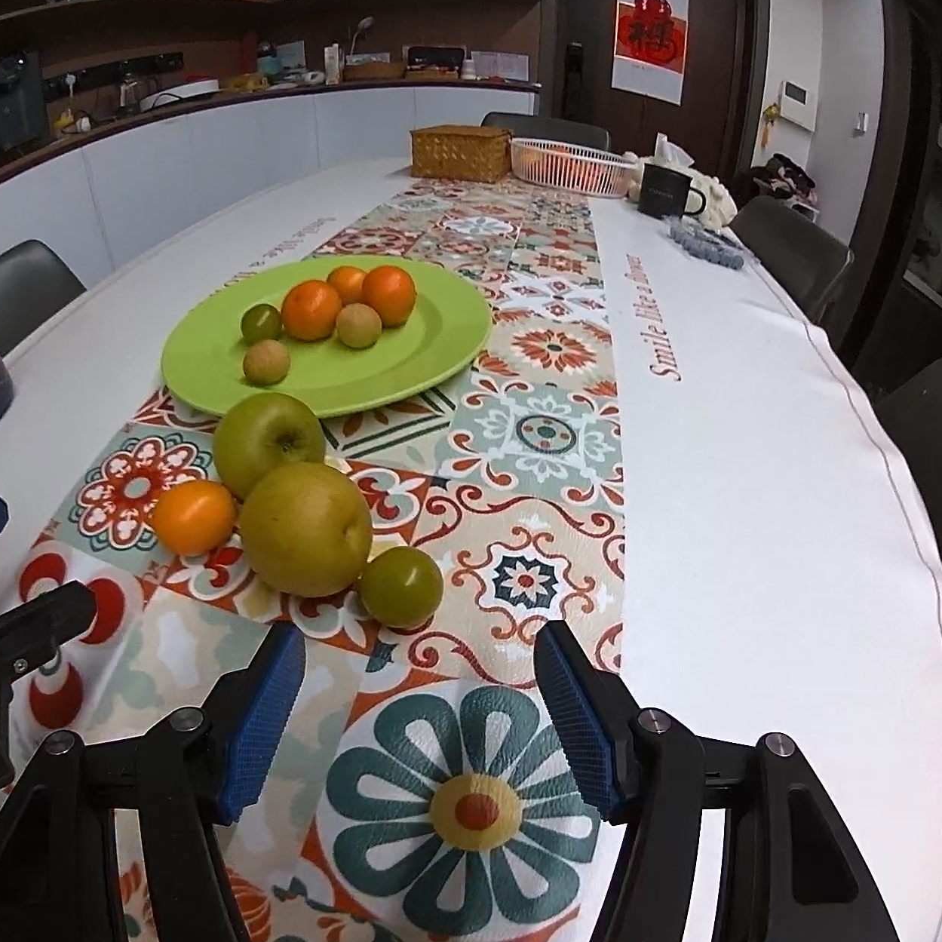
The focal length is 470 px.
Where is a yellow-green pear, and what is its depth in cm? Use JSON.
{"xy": [308, 539], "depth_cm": 15.1}
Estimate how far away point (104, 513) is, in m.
0.207
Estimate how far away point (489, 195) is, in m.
0.611
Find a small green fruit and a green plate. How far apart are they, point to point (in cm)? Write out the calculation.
Small green fruit: pixel (402, 586), depth ≈ 15.9 cm
Green plate: pixel (436, 362), depth ≈ 25.3 cm
Difference in the image plane ≈ 10.9 cm
Depth difference = 25.3 − 15.9 = 9.4 cm
Straight-line distance = √(difference in the image plane² + depth difference²) = √(10.9² + 9.4²) = 14.4 cm
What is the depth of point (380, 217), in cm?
51.4
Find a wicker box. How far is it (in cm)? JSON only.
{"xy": [462, 152], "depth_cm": 65.0}
